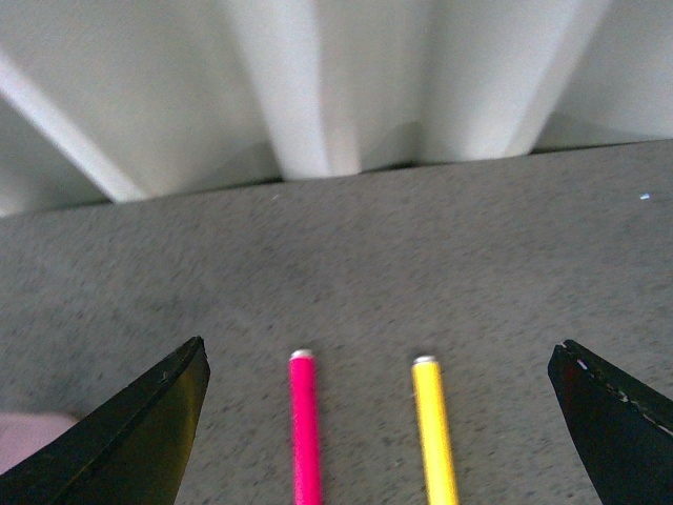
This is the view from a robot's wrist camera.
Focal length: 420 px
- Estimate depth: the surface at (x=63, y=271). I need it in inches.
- about 13.3 in
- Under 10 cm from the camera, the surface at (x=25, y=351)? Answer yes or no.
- no
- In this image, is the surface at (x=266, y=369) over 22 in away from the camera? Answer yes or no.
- no
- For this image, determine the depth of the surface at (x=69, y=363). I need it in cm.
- about 30.3 cm
